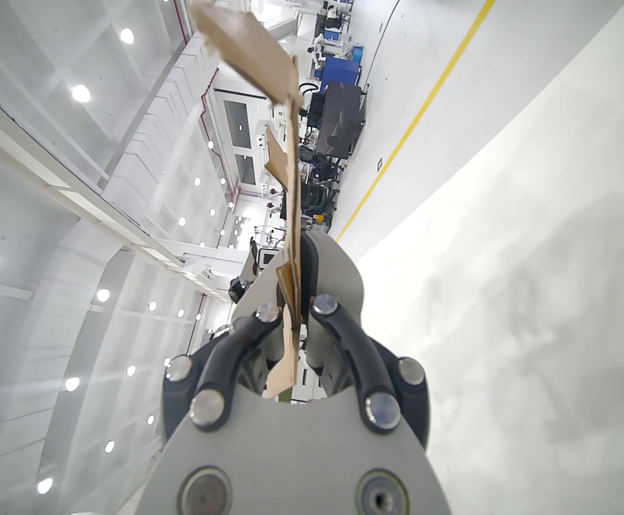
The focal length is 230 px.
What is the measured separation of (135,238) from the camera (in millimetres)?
4589

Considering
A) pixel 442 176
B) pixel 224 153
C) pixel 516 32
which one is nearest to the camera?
pixel 516 32

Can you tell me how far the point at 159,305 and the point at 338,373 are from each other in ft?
23.865

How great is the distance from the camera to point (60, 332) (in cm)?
361.7

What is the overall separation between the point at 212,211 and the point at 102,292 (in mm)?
4012

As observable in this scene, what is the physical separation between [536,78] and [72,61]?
5.151 meters

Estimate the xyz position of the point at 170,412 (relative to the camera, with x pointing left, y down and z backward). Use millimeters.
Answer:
(35, 45, -60)

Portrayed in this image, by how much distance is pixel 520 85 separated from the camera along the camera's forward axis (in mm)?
858

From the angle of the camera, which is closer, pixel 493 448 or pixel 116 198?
pixel 493 448

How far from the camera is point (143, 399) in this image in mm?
5399

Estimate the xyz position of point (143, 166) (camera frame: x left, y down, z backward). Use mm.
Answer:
(3124, -1600, -4490)

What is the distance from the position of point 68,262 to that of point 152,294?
2.217 metres

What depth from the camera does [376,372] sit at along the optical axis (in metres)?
0.064

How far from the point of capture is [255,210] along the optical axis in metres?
7.609

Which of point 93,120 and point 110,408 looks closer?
point 93,120

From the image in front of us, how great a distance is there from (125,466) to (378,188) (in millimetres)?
7655

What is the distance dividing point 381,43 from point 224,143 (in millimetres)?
5894

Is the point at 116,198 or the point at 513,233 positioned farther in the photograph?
the point at 116,198

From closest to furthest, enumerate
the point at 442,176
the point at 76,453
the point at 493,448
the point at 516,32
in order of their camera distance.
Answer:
the point at 493,448 → the point at 516,32 → the point at 442,176 → the point at 76,453

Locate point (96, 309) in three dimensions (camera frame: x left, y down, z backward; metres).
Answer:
(3.946, 1.205, -4.305)

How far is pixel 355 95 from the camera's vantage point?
335.7 cm

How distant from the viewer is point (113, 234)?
4.427m

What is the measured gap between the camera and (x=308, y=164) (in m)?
4.439
